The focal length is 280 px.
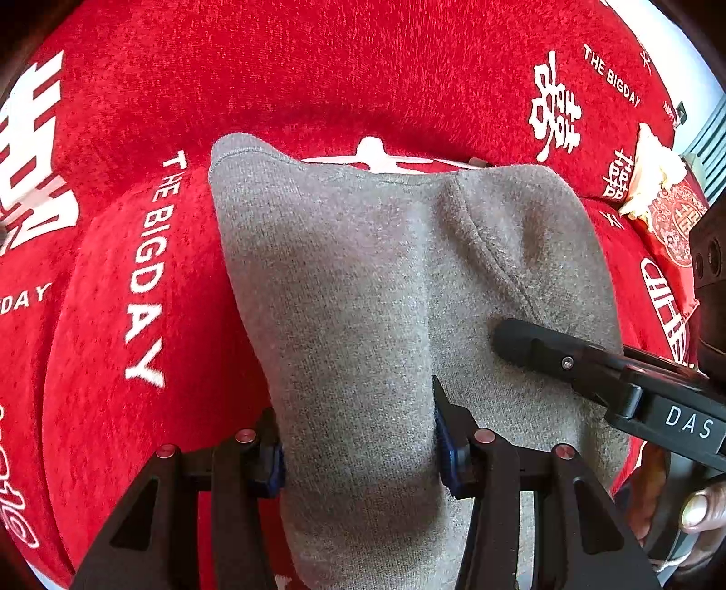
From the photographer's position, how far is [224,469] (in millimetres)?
57

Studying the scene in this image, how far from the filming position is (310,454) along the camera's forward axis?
0.074 meters

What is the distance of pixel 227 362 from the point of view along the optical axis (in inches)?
6.11

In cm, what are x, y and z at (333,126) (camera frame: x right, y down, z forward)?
(-3.7, -21.5, 27.8)

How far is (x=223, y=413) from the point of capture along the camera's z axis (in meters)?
0.139

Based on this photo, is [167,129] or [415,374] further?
[167,129]

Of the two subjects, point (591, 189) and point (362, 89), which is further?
point (591, 189)

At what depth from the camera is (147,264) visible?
0.182 m

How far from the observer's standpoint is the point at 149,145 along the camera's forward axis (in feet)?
0.695

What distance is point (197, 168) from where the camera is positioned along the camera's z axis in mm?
266

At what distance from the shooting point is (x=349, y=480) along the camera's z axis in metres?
0.072

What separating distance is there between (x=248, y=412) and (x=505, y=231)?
17.9cm

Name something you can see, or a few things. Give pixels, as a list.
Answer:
- red cover [136, 114]

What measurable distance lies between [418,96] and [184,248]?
0.946 ft

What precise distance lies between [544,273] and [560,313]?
2.4 cm

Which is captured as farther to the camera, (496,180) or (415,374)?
(496,180)

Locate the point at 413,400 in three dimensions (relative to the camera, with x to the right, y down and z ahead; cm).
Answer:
(1.5, 2.9, 8.7)

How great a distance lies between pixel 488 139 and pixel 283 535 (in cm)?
46.5
